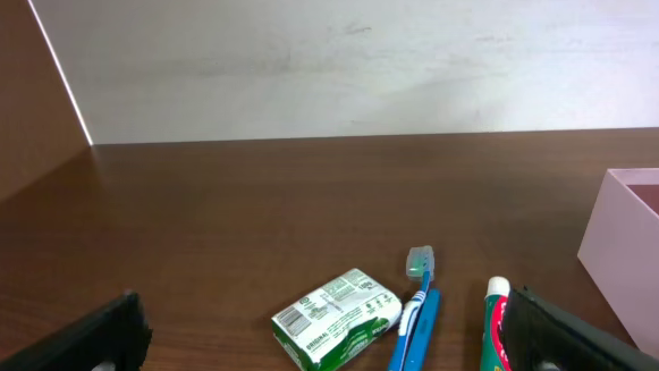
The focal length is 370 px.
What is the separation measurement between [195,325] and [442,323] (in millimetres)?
203

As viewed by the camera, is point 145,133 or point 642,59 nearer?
point 642,59

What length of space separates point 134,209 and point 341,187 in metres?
0.276

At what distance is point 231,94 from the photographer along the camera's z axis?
0.624m

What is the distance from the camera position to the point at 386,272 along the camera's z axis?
345 mm

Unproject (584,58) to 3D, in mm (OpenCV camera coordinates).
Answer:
(370, -184, 527)

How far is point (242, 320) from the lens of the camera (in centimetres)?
31.0

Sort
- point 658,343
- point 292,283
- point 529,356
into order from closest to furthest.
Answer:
point 529,356
point 658,343
point 292,283

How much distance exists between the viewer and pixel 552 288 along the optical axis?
0.311m

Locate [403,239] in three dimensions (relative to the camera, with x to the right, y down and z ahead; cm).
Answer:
(7.6, 5.7, 38.4)

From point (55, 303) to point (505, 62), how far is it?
0.632m

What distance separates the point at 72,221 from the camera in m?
0.470

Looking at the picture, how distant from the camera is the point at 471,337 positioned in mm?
278

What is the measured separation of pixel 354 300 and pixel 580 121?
0.513 meters

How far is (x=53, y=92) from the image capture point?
63.3 centimetres

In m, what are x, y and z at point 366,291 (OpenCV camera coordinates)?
(0.029, 0.082, 0.287)

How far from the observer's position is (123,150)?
67.1 centimetres

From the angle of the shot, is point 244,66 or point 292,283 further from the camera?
point 244,66

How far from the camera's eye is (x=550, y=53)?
1.740 feet

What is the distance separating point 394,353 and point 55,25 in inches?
28.51

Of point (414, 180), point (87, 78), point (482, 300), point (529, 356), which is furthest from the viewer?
point (87, 78)

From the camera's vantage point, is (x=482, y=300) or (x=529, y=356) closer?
(x=529, y=356)

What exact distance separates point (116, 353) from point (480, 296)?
29.3 centimetres
